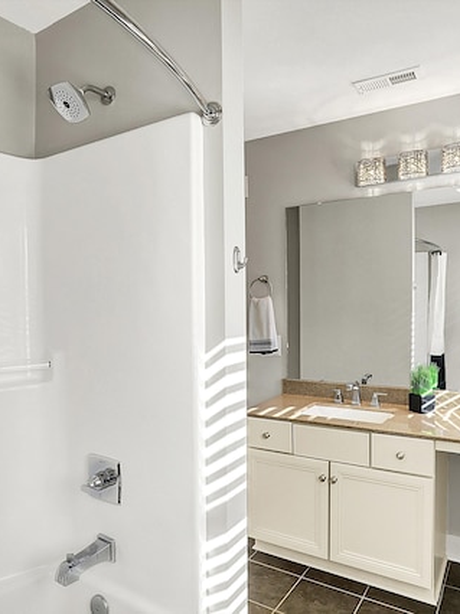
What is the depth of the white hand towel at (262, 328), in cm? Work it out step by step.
Opposite edges: (264, 296), (264, 354)
Real size ≈ 38.3 cm
Apparent size = 354 - 296 = 58 px
Focal length ≈ 490 px
Distance = focal length * real size / apparent size = 490 * 38.3 / 58 = 323.6 cm
